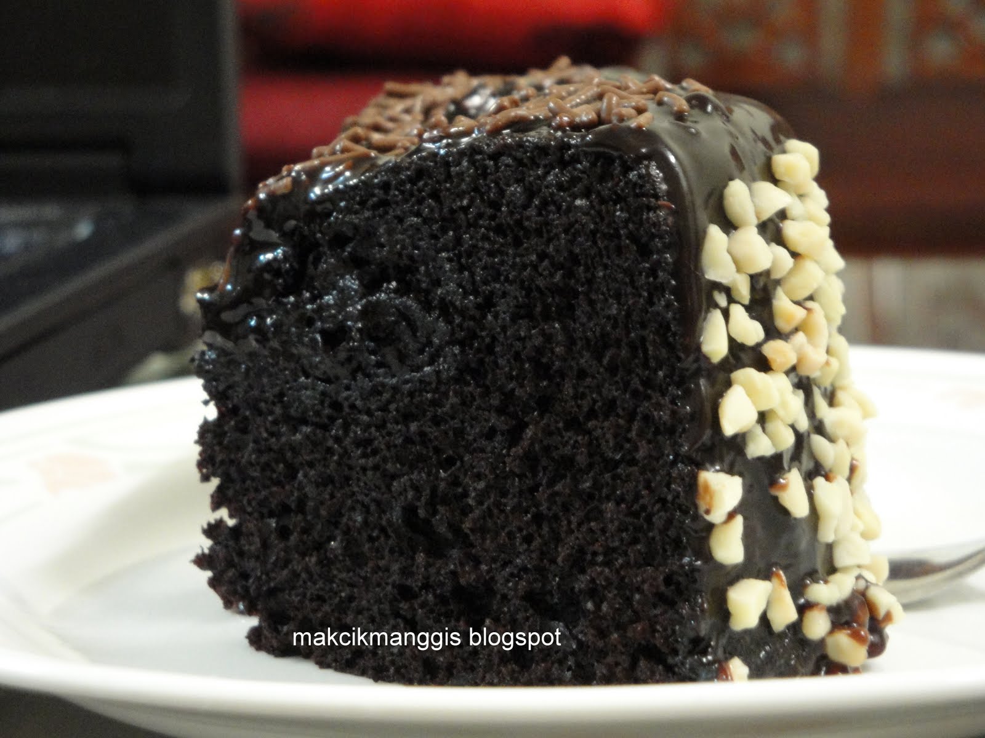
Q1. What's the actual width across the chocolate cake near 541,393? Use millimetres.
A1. 85 mm

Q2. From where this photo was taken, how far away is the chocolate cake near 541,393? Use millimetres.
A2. 239 mm

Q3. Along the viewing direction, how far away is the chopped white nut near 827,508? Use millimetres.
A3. 241 mm

